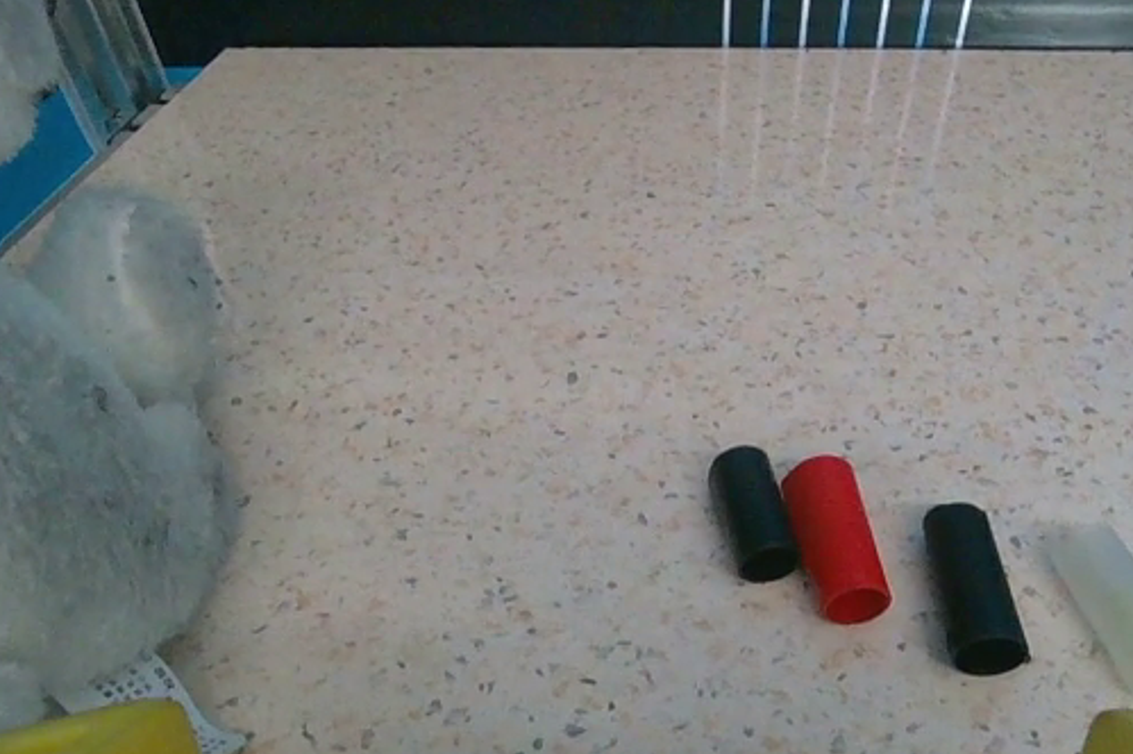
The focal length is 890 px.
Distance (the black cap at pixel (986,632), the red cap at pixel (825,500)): 1.8 inches
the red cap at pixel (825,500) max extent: 1.6 inches
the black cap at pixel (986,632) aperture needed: 0.5 inches
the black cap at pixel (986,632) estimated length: 1.5 inches
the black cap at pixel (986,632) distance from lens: 7.1 inches
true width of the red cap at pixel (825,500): 0.6 inches
